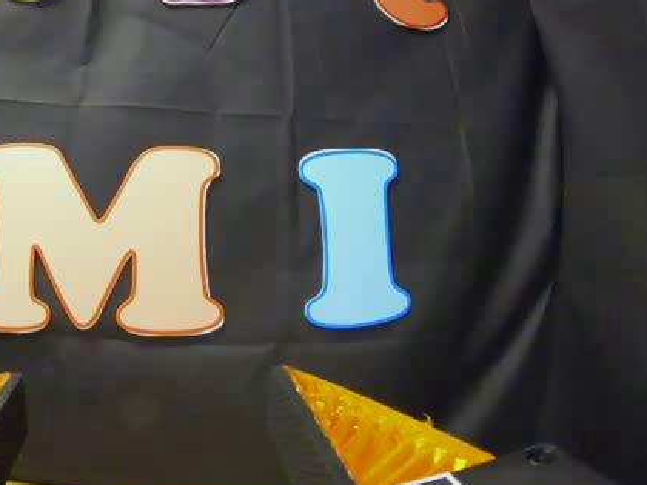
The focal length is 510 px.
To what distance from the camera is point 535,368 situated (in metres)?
0.944

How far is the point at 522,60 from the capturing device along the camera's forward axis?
95.0 centimetres

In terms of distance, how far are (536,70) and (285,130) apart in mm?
620

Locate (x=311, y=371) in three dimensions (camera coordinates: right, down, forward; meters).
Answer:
(-0.006, 0.227, 0.749)

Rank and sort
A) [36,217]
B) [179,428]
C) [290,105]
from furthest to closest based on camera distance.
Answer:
[290,105] → [179,428] → [36,217]

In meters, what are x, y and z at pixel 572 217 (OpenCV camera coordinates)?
(0.534, -0.029, 0.948)

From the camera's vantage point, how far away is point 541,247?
93.9 cm

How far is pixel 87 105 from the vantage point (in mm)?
649

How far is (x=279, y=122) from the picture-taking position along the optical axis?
769mm

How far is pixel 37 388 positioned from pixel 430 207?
2.300 ft

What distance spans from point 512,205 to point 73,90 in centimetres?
82.0

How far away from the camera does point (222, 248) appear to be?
2.351 ft

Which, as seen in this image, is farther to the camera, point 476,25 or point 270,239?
point 476,25

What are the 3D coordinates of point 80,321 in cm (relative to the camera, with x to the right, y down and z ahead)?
(-33.1, 13.8, 63.1)

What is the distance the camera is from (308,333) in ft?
2.462

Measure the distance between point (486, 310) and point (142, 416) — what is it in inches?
24.23

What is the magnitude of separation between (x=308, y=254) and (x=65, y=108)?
0.453m

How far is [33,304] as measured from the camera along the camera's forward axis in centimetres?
60.2

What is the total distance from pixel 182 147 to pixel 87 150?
0.145 meters

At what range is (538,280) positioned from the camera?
0.942m

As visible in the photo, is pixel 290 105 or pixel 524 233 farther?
pixel 524 233

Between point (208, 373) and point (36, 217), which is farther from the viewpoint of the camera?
point (208, 373)

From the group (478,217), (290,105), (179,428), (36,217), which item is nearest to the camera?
(36,217)
